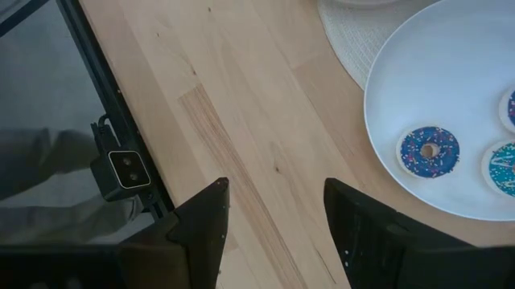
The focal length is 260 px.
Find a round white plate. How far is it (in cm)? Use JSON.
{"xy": [442, 75], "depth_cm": 24.2}
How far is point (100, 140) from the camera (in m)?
0.27
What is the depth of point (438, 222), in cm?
24.2
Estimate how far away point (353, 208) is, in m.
0.07
